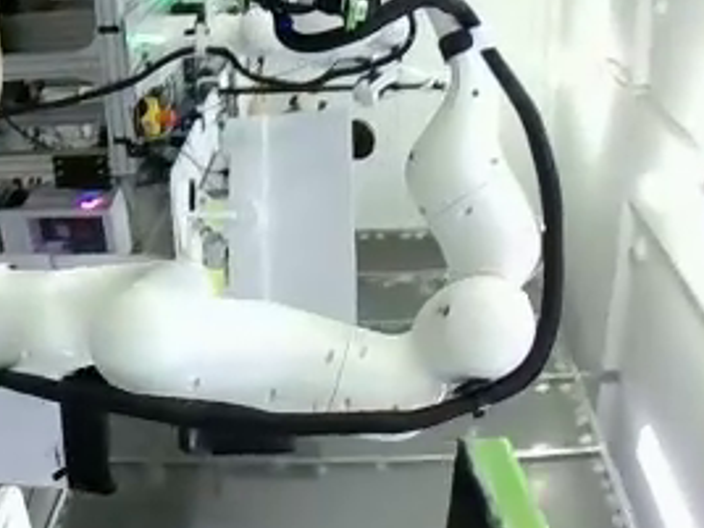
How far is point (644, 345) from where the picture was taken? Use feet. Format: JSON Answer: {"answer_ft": 13.2}
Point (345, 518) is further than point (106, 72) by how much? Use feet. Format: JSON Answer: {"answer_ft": 5.4}
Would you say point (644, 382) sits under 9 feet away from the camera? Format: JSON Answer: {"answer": false}
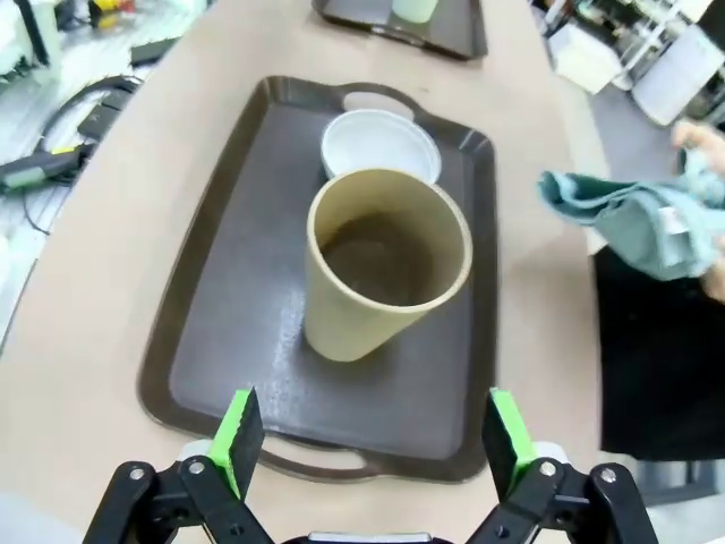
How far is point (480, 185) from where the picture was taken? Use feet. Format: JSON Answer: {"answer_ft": 1.5}
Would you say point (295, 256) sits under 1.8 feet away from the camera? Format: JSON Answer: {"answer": true}
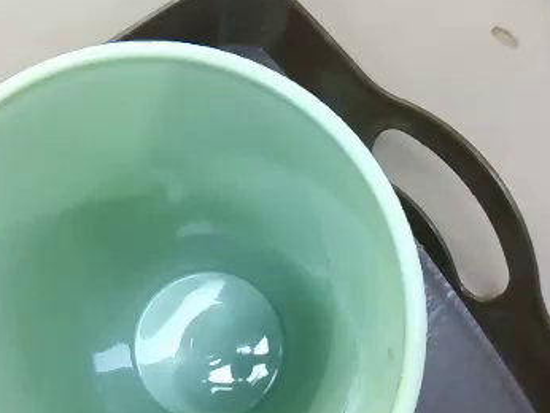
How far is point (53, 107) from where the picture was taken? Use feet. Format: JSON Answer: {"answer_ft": 0.3}
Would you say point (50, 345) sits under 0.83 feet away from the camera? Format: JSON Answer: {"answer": true}
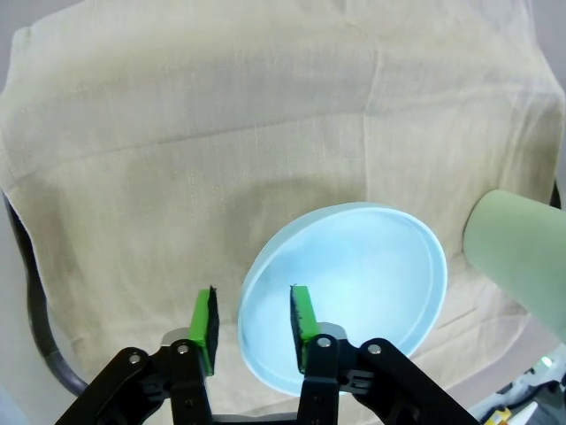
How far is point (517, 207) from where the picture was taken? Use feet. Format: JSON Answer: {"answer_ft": 0.6}
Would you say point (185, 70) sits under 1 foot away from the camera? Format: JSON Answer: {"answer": true}
